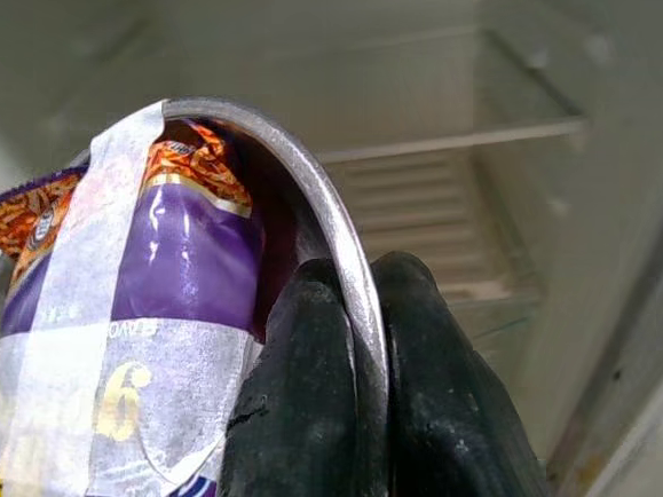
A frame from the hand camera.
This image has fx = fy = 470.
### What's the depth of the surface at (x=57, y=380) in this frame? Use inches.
4.0 in.

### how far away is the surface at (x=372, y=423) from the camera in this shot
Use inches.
2.6 in.

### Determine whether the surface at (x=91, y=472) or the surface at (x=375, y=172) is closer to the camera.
The surface at (x=91, y=472).

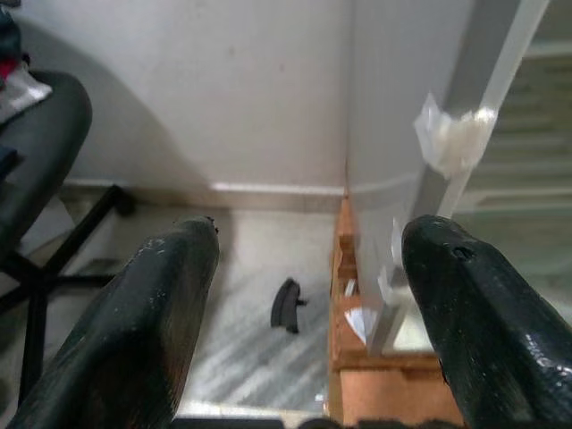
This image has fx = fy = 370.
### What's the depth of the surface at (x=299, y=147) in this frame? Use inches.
32.3 in.

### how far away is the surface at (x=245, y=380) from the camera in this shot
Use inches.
29.4 in.

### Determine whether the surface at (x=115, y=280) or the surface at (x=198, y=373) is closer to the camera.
The surface at (x=115, y=280).

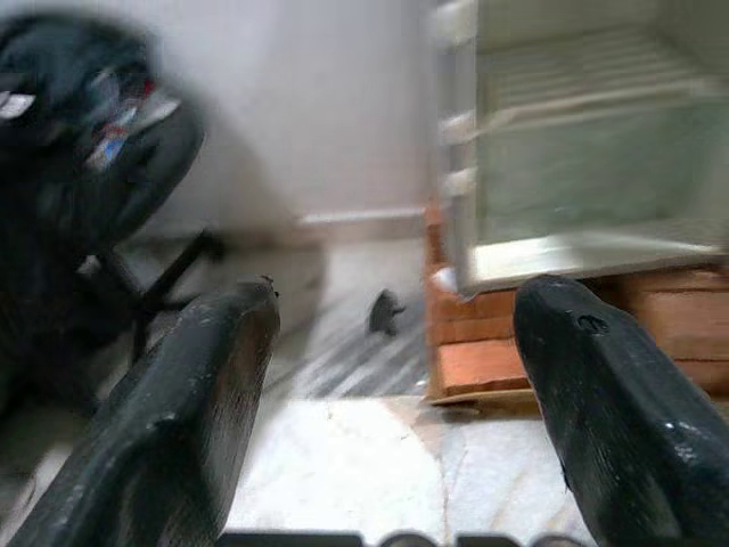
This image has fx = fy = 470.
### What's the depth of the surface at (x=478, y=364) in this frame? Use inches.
33.2 in.

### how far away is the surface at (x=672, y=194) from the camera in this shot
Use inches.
31.8 in.

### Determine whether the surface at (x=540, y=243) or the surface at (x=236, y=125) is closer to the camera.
The surface at (x=540, y=243).

